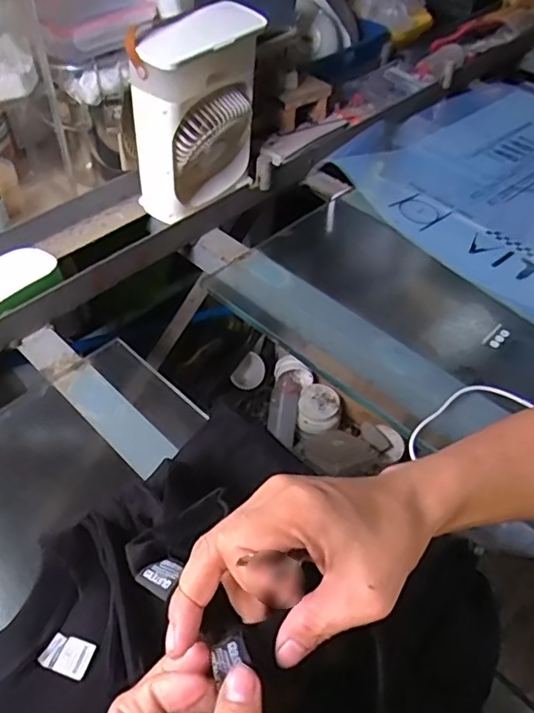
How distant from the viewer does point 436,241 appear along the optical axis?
865 millimetres

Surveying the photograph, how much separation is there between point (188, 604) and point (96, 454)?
1.253 ft

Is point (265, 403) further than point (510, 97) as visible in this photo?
Yes

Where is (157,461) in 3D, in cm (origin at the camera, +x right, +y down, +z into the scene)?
(-12.0, 11.4, 60.8)

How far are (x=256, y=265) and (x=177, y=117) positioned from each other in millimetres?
226

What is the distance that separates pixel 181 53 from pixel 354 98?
0.51 meters

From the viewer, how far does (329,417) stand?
1397 mm

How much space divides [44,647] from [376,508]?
0.32 meters

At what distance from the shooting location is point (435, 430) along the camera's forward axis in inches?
26.38

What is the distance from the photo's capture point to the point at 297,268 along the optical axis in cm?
146.1

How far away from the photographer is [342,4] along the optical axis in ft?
3.91

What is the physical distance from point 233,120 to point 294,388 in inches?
27.96

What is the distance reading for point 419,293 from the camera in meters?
1.34

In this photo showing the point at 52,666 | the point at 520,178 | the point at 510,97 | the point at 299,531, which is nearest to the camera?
the point at 299,531

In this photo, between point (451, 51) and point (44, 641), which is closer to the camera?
point (44, 641)

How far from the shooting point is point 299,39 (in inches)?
39.93

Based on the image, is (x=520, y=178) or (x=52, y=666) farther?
(x=520, y=178)

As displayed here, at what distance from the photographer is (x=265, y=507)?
0.27 metres

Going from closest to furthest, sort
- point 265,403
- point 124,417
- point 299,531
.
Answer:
point 299,531
point 124,417
point 265,403

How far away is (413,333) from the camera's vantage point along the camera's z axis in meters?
1.46

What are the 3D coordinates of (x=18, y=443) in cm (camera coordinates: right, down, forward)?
(-27.6, 9.6, 61.4)

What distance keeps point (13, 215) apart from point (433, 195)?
683 mm

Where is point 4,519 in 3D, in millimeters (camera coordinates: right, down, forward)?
(-268, 166, 564)
